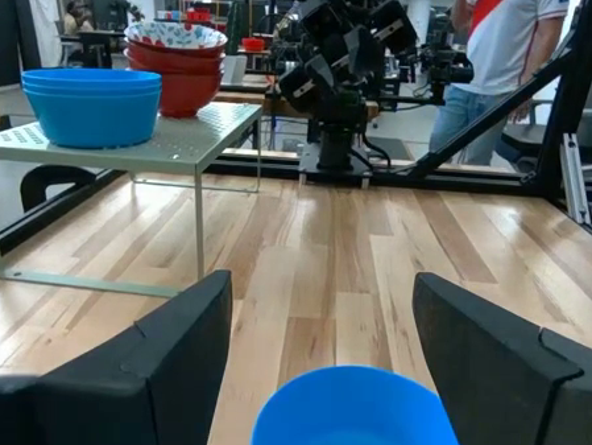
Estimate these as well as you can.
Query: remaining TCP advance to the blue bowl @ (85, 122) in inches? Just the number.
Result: 10.5
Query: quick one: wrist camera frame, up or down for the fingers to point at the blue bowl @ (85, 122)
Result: up
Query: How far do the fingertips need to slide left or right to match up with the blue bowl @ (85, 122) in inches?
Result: left: 7.3
